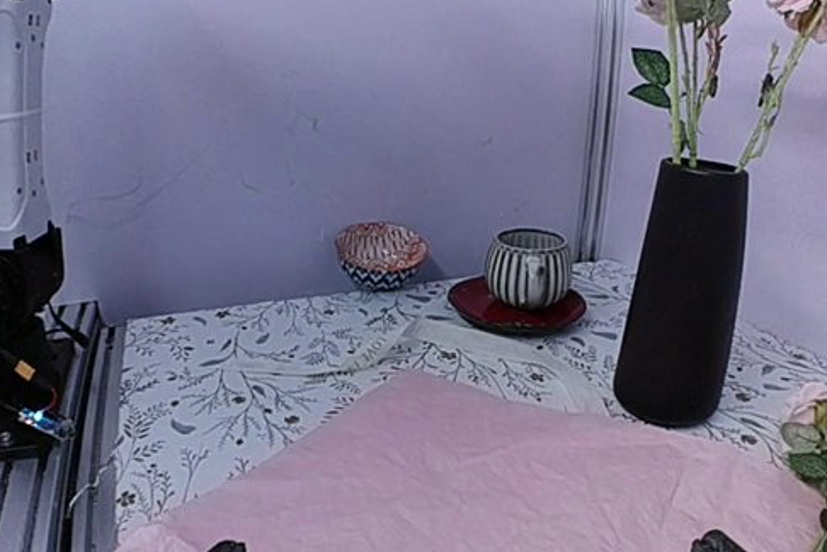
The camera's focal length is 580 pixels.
Would `dist(the mug) < dist(the black vase)` evaluate to true, with dist measured from the camera?
A. no
B. yes
A
If you covered the half of the photo that doesn't show the black vase, which half would stay visible, right or left?
A. left
B. right
B
Lowering the maximum range of a depth filter until one of the black vase or the mug is dropped, which goes first?
A. the black vase
B. the mug
B
If some code reports x(the black vase) < x(the mug) for this photo, which way across the image, left or right, does its x-axis run?
A. right
B. left
B
